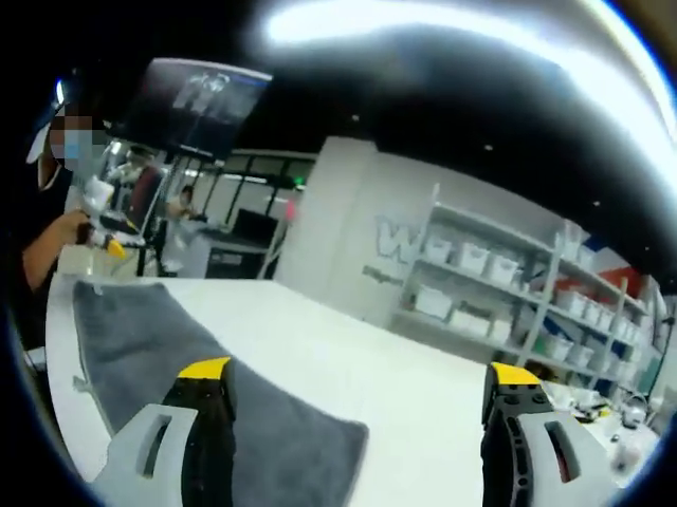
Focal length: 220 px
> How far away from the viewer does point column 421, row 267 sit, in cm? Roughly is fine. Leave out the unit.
271
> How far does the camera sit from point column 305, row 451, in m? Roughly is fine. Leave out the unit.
0.24
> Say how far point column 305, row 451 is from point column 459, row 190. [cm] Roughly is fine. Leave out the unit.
339
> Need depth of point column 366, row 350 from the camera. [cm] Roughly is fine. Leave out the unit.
75
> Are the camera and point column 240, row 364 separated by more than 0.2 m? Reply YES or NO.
YES
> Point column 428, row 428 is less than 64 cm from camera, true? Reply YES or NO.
YES
